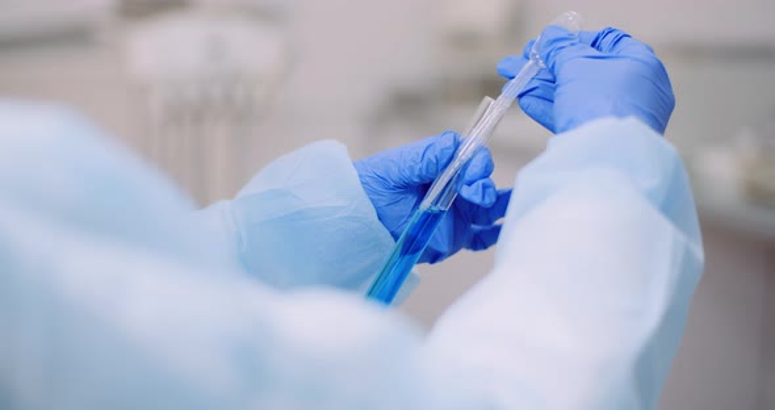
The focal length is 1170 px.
Depth of the spot at pixel (185, 301) from the viewer?
a) 30.0 in
b) 45.1 in
c) 13.2 in
d) 19.9 in
Answer: d
Estimate the camera's range to the blue nitrile glove @ (593, 80).
a) 17.9 in
b) 41.3 in
c) 11.8 in
d) 27.2 in
Answer: d
Order the spot at pixel (0, 210) and the spot at pixel (615, 157) by distance to the camera: which is closest?
a) the spot at pixel (615, 157)
b) the spot at pixel (0, 210)
Answer: b
Camera distance of the spot at pixel (139, 225)?
a) 20.4 in
b) 33.4 in
Answer: a
Between the spot at pixel (139, 225) and the blue nitrile glove @ (593, 80), how far is it?
a) 6.2 in
b) 3.2 in
c) 11.8 in
d) 1.7 in
Answer: c
Kindly provide the distance between the spot at pixel (0, 210) and the spot at pixel (185, 301).
a) 0.9 in
b) 1.8 in
c) 3.4 in
d) 6.5 in
Answer: c
